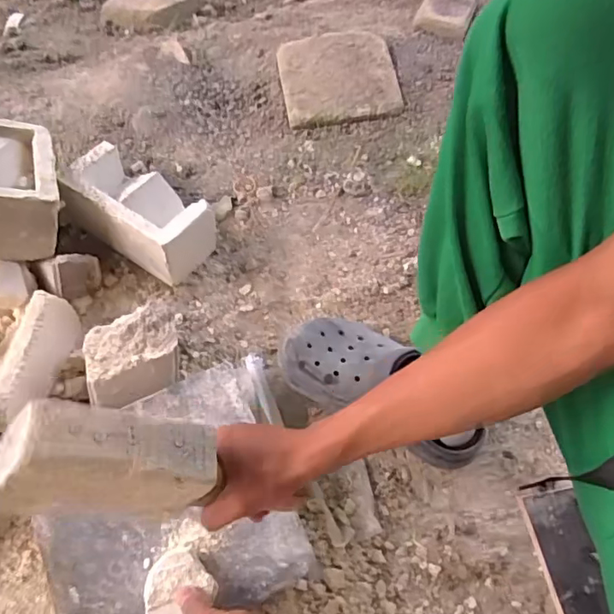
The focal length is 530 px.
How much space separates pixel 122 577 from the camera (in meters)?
0.523

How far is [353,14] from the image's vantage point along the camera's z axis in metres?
1.129

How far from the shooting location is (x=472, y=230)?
0.417 m

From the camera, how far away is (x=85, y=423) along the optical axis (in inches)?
14.54

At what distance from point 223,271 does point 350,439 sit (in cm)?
45.3

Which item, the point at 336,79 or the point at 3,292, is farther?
the point at 336,79

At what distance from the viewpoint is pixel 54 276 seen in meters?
0.712

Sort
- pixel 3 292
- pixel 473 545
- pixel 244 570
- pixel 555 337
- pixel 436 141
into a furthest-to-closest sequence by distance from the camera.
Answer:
pixel 436 141, pixel 3 292, pixel 473 545, pixel 244 570, pixel 555 337

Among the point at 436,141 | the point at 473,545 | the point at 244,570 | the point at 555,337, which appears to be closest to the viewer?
the point at 555,337

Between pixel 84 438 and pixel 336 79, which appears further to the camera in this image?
pixel 336 79

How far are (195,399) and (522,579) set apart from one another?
42.2 centimetres

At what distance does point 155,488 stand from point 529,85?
37.7cm

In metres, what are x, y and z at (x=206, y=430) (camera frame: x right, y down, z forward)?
(-0.078, 0.096, 0.418)

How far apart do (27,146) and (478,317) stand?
68.8 centimetres

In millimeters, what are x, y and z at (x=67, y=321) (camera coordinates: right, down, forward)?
(-303, 18, 684)

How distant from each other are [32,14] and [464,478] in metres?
1.503

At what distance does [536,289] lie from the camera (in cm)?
36.0

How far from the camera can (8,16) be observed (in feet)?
4.450

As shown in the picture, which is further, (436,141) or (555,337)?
(436,141)

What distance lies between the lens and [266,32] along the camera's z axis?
1.070 meters

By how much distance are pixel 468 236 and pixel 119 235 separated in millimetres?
509

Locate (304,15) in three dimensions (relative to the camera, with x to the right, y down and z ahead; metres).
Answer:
(-0.003, -0.610, 1.112)

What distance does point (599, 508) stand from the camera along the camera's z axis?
394 millimetres
